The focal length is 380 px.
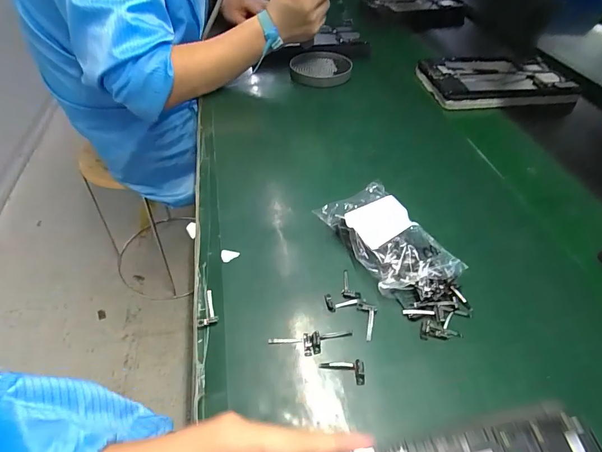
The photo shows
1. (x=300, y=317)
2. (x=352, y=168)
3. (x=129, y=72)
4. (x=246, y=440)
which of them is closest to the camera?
(x=246, y=440)

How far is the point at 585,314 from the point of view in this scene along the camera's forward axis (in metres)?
0.38

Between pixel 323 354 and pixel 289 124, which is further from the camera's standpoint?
pixel 289 124

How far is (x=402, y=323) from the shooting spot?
33.8 cm

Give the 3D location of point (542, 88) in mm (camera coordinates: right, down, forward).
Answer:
(418, -238, 653)

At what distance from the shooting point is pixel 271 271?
14.94 inches

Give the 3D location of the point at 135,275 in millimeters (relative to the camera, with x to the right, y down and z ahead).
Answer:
(-562, 169, 1284)

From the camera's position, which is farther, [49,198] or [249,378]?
[49,198]

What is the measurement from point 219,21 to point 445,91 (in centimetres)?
57.6

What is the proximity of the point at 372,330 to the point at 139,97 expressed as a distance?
0.53 meters

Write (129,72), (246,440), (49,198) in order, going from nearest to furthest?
(246,440)
(129,72)
(49,198)

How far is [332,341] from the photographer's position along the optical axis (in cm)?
32.3

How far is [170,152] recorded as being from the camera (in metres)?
0.82

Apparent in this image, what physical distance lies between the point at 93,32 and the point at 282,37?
0.958 ft

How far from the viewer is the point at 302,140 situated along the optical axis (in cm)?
67.8

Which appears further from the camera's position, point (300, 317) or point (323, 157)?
point (323, 157)

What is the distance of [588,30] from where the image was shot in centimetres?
111.8

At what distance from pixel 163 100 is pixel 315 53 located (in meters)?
0.31

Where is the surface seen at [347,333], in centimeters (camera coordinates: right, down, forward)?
(4.0, 9.4, 32.9)

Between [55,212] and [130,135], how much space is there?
0.86 m

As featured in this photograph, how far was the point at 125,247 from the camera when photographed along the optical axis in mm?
1328

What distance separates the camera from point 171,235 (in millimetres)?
1440

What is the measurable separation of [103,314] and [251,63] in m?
0.92
